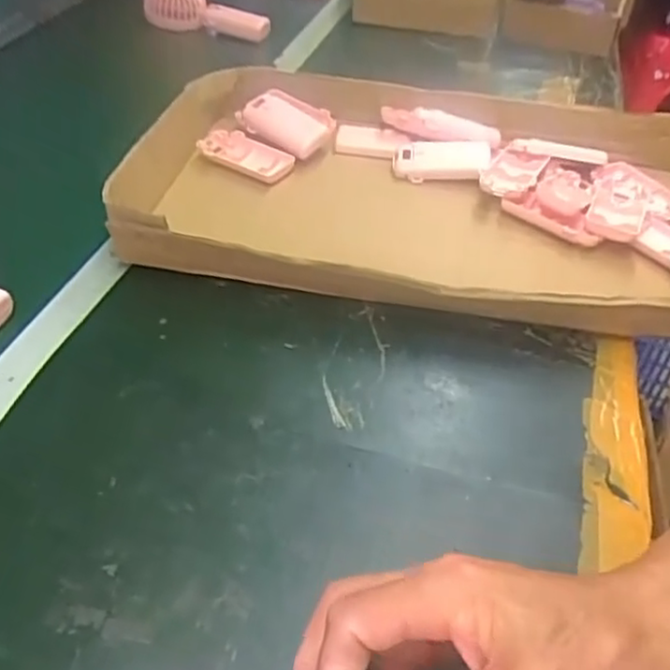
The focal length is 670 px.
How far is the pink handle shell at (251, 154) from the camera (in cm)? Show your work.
Opposite edges: (205, 136), (289, 173)
True span ~ 8.9 cm
Span in the image = sqrt((289 - 205)**2 + (173 - 136)**2) = 92 px
Depth = focal length * true span / span in the image = 670 * 8.9 / 92 = 64.8 cm
